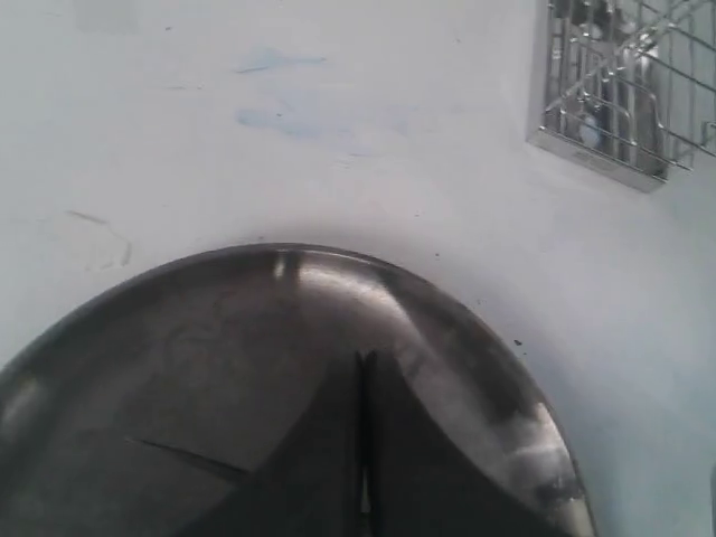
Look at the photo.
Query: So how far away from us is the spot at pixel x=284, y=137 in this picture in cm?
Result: 28.7
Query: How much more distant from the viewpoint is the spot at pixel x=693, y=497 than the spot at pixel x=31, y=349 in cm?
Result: 9.0
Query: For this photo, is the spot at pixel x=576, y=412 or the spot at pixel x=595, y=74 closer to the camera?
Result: spot at pixel x=576, y=412
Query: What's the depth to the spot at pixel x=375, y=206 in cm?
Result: 29.0
